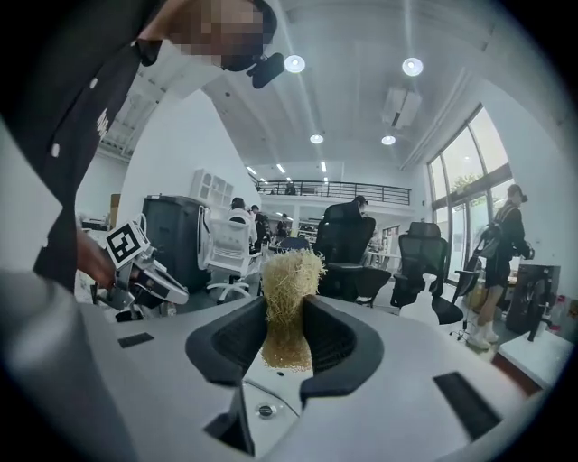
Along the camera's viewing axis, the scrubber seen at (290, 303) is 0.3 ft out.
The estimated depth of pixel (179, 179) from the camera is 6.7 ft.
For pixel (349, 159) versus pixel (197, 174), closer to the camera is pixel (197, 174).
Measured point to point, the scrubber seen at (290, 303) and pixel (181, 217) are 4.8 ft apart.
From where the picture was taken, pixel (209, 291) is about 4.6 ft away.
